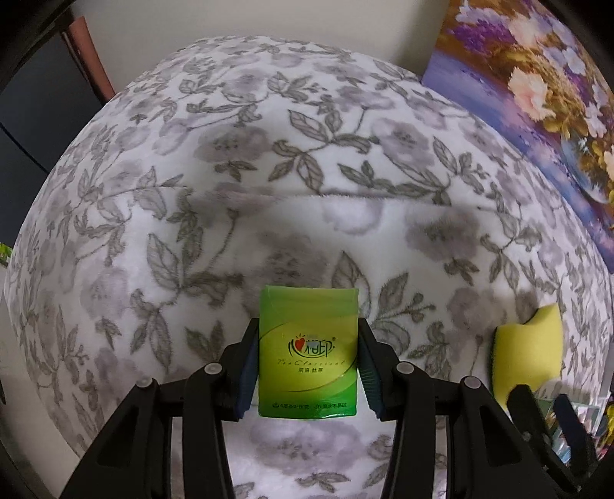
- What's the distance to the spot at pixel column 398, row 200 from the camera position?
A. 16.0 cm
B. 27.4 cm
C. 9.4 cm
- A
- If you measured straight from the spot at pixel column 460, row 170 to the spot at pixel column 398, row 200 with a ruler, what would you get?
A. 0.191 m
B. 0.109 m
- B
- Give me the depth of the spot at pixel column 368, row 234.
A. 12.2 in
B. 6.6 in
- B
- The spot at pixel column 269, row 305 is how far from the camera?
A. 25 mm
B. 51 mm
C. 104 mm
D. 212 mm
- C
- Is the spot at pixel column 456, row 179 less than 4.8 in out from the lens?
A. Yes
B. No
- B
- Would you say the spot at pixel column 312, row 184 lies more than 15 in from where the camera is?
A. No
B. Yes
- A
